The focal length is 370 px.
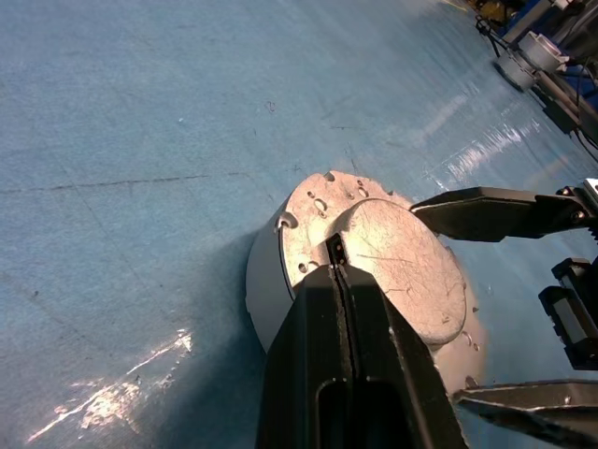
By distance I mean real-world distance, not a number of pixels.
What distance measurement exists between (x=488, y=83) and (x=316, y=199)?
20.20 inches

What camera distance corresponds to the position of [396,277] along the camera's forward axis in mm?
116

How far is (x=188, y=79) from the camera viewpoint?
0.604 feet

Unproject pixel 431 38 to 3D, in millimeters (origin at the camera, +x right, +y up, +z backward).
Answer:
(174, 253, -482)

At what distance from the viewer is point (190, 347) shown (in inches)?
4.65

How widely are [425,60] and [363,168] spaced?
0.263 metres

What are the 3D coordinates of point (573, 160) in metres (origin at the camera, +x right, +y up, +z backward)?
(0.426, 0.107, -0.565)

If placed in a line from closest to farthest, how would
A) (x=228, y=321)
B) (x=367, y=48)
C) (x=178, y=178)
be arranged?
(x=228, y=321) < (x=178, y=178) < (x=367, y=48)

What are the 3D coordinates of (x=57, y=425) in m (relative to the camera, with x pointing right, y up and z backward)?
(-0.060, -0.048, -0.089)

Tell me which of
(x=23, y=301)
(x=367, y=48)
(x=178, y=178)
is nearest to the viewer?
(x=23, y=301)

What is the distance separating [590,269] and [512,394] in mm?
87

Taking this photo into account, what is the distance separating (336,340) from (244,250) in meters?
0.088

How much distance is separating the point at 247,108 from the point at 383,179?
0.101 meters

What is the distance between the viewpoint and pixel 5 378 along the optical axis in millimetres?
88

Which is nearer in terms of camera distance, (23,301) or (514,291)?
(23,301)

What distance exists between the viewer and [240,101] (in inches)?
7.75

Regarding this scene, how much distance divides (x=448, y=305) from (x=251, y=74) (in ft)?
0.558

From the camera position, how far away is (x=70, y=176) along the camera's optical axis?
128 mm

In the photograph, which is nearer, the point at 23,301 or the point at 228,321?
the point at 23,301

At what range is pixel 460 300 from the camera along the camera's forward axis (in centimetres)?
13.2

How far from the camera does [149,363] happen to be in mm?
110

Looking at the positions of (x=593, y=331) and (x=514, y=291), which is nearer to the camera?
(x=593, y=331)

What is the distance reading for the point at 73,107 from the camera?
0.143 metres
